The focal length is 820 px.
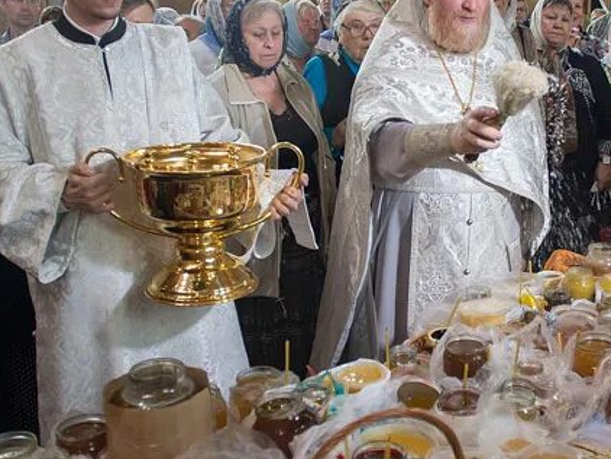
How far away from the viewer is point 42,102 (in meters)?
2.28

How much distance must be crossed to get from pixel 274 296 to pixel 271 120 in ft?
2.58

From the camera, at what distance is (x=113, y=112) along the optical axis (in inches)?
91.5

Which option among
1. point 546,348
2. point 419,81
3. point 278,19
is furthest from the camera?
point 278,19

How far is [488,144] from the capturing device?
2.32 meters

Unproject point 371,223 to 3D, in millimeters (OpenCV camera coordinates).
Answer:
(252, -22, 3074)

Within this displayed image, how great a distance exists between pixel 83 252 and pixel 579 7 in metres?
4.27

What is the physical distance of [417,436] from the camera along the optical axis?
1.51 meters

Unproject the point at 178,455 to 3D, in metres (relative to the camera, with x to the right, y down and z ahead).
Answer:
(-0.21, 0.38, 1.41)

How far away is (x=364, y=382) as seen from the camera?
1.86 meters

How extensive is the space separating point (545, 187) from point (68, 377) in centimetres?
188

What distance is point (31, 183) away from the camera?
6.93 ft

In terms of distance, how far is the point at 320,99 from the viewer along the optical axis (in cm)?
432

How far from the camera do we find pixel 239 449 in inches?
57.1

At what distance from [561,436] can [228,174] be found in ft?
2.75

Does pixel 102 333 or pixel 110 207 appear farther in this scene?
pixel 102 333

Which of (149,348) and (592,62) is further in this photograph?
(592,62)

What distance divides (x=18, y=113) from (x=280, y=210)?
852 mm

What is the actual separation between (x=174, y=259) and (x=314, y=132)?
1.80 m

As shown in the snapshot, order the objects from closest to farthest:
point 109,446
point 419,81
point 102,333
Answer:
1. point 109,446
2. point 102,333
3. point 419,81

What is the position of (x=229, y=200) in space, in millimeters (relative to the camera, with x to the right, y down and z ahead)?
(-153, -60, 1700)

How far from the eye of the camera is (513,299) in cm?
230

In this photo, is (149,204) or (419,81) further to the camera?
(419,81)
